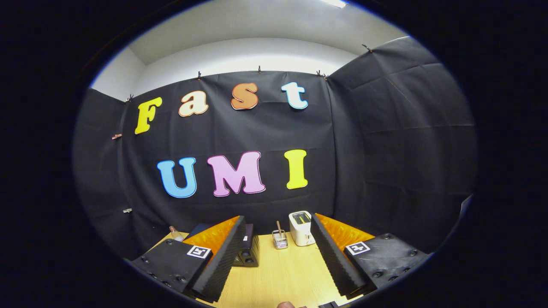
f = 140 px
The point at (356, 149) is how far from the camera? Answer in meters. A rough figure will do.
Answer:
0.97m.
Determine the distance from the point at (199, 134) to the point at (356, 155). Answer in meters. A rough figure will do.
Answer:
1.18m.
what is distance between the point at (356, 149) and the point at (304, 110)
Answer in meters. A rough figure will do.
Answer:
0.55m.
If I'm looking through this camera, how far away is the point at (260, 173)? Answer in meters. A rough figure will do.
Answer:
0.92m.
